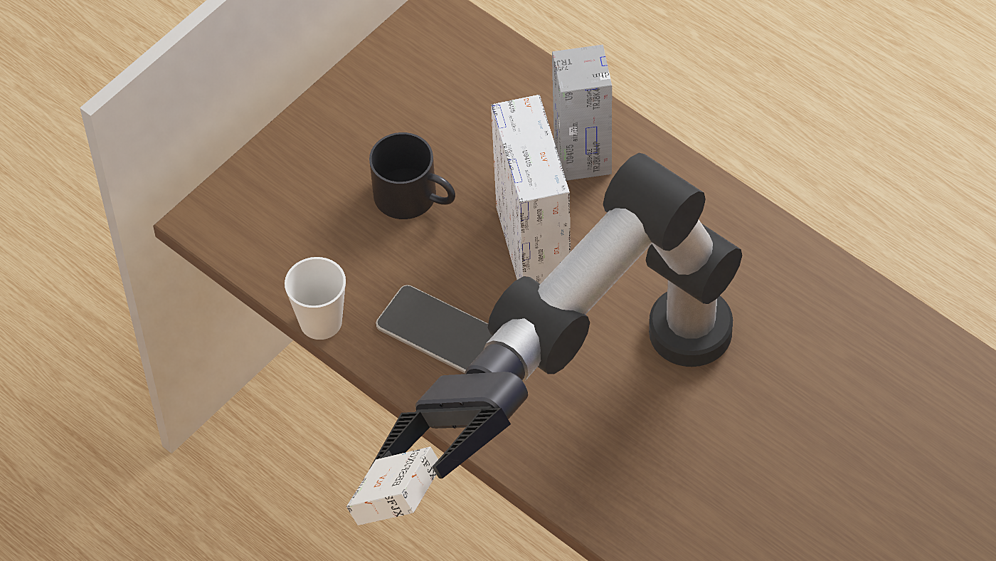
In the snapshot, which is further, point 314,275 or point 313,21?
point 313,21

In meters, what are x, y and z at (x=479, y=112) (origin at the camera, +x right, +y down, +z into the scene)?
(-0.025, -0.227, 3.934)

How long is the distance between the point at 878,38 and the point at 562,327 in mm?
1644

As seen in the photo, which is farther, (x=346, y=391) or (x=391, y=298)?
(x=346, y=391)

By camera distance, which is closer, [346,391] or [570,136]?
[570,136]

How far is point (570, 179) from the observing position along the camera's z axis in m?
3.87

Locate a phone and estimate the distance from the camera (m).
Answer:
(434,327), 3.731 m

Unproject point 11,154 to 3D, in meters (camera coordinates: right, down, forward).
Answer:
(-0.792, -0.205, 4.735)

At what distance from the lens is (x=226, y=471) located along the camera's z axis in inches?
172.74

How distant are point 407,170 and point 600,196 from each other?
10.24 inches

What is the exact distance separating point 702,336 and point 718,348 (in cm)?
2.5

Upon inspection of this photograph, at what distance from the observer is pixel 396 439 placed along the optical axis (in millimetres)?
3292

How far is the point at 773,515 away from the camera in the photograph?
140.63 inches

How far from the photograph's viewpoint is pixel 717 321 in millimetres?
3692

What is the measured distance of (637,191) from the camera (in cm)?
334.4

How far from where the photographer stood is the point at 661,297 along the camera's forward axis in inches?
146.24

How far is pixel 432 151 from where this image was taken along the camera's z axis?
3800 mm

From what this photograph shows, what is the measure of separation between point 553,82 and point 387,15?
0.47m
